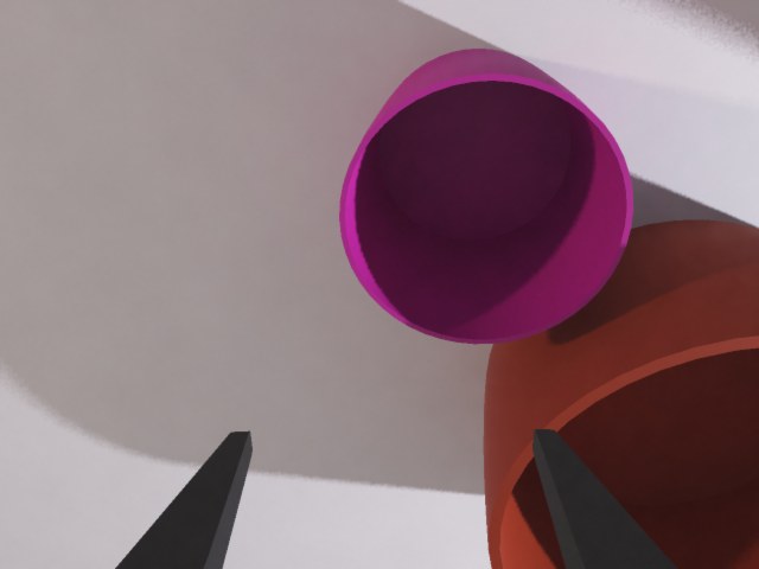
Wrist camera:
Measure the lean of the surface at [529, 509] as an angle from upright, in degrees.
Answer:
4
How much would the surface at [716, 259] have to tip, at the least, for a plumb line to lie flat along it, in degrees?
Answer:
3
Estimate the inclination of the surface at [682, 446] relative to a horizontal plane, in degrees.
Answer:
0
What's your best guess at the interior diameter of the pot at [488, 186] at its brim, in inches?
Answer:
3.9
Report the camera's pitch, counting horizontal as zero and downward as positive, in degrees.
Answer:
61
